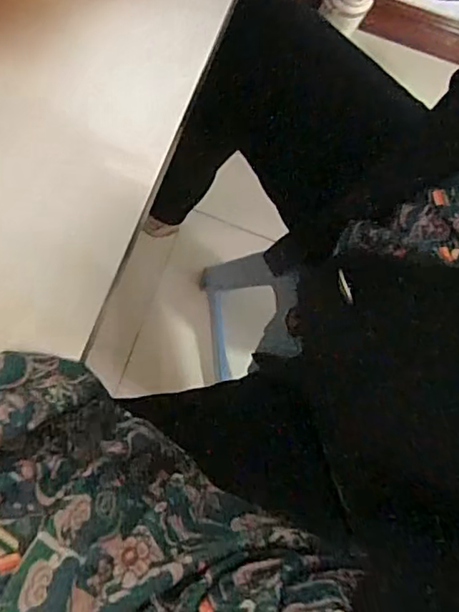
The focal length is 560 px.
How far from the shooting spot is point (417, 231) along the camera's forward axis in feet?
1.028

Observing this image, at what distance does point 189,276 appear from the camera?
3.458 ft

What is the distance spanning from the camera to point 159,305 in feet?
3.420

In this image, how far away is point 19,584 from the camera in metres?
0.233

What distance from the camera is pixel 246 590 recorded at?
236 millimetres

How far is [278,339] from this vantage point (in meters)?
0.623
